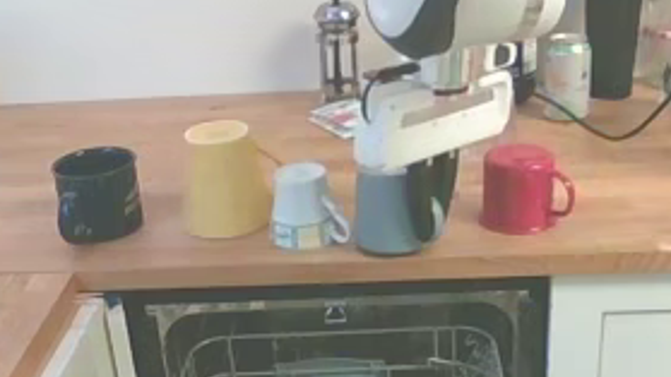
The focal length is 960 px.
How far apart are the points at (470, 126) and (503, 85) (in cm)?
5.8
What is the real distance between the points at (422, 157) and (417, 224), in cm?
8.7
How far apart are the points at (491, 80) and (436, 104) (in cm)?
7.0
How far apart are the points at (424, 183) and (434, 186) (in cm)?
1.3
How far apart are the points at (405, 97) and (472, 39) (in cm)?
11.9
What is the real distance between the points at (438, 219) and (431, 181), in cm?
5.1
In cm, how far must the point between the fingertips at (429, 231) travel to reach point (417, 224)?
1.7
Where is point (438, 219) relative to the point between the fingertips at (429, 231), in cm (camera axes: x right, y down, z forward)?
0.9, -1.3, -1.2
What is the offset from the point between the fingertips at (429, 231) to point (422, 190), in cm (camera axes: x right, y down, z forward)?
-1.2, -4.3, -3.6
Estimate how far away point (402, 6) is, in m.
0.764
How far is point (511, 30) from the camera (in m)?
0.807
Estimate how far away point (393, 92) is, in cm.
89.3
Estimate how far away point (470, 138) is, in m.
0.984
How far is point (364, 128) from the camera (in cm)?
90.5
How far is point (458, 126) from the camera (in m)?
0.964
